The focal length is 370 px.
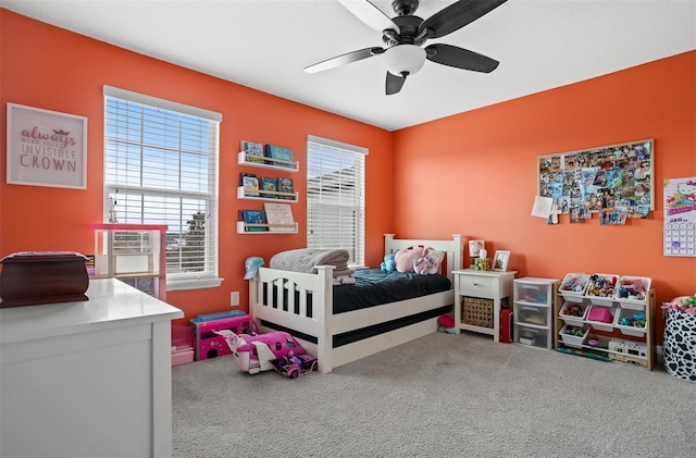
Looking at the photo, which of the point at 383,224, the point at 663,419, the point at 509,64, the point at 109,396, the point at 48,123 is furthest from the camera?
the point at 383,224

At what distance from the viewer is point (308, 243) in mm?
4098

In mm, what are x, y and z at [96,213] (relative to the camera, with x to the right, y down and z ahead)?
(-1810, -109, 2695)

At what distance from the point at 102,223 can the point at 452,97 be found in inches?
130

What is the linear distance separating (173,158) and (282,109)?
122cm

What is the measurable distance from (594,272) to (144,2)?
13.2ft

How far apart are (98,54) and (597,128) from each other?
412 centimetres

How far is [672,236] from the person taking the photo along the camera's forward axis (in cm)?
295

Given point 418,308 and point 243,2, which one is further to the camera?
point 418,308

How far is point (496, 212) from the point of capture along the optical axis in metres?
4.03

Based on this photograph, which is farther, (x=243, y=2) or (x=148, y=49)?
(x=148, y=49)

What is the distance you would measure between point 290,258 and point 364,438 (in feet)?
5.45

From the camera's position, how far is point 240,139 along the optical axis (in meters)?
3.49

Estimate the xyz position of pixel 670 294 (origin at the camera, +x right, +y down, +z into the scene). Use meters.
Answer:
(2.57, 0.52, 2.99)

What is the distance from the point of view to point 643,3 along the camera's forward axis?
2.27 m

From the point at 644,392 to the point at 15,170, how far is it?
4.26 meters

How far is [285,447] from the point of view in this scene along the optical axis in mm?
1792

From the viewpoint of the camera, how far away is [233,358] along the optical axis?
300cm

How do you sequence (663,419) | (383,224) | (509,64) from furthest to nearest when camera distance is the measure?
(383,224)
(509,64)
(663,419)

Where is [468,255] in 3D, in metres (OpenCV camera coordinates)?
(1.37, 0.30, 4.26)

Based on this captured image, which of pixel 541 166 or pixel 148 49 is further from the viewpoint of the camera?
pixel 541 166

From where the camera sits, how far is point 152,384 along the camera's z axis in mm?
889

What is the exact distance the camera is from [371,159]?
4.81 m
